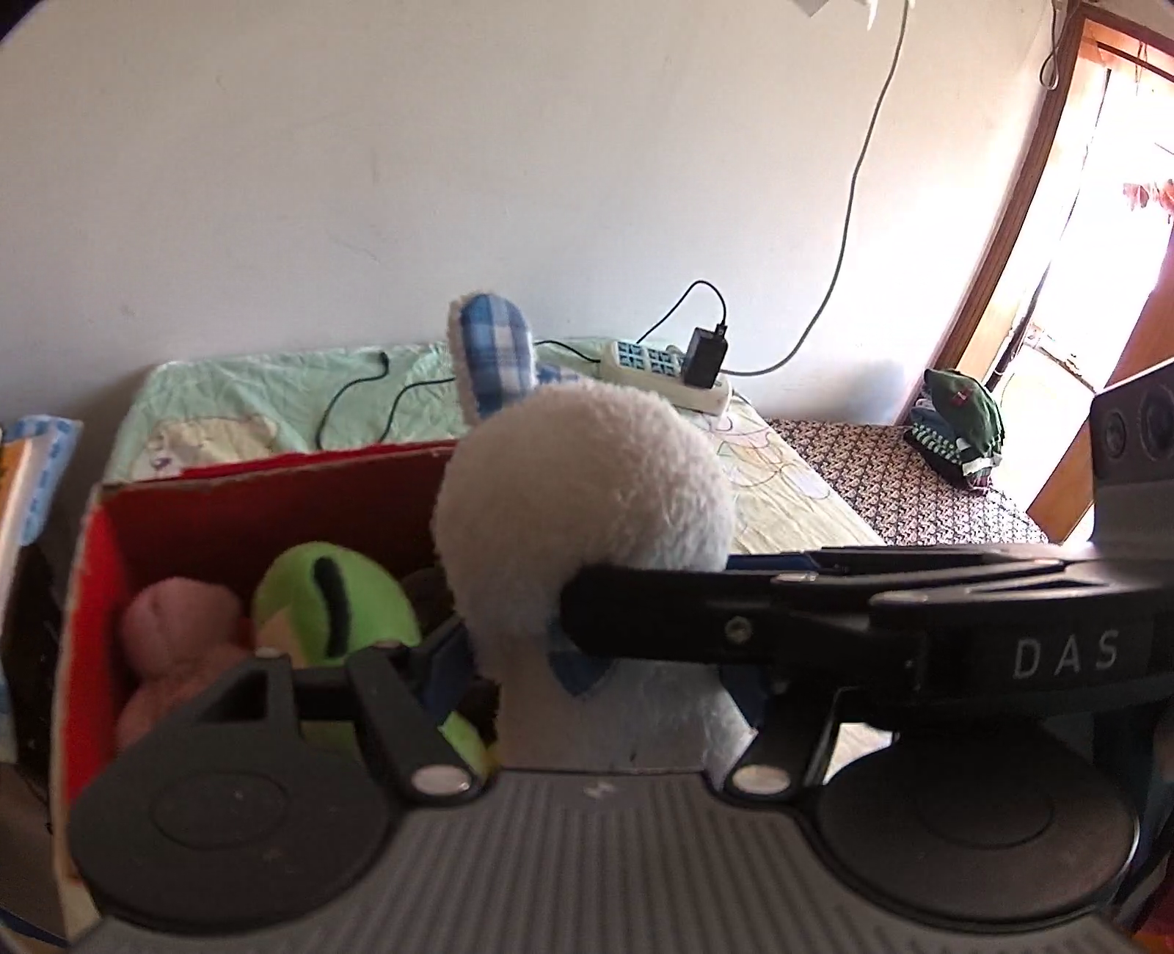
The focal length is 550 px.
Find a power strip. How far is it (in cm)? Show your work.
Position in the image: (650, 369)
Endpoints: (602, 351), (729, 398)
Apparent size = √((729 − 602)² + (398 − 351)²) = 135 px
Physical size ≈ 17.2 cm
Distance = focal length × physical size / apparent size = 550 × 17.2 / 135 = 70.1 cm
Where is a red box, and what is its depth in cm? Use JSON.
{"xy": [218, 525], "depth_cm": 23.1}
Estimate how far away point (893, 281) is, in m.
1.011
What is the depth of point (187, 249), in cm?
41.7
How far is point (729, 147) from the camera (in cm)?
65.4
